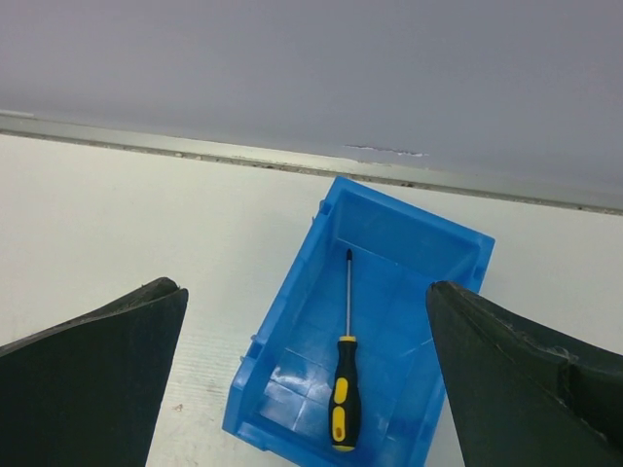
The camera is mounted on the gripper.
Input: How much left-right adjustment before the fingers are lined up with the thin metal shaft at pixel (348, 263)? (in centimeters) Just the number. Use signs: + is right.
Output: 4.3
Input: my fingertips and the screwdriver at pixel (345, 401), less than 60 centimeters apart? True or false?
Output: True.
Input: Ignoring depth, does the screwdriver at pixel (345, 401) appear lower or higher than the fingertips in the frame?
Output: Lower.
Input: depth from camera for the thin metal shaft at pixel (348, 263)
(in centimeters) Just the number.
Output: 46.5
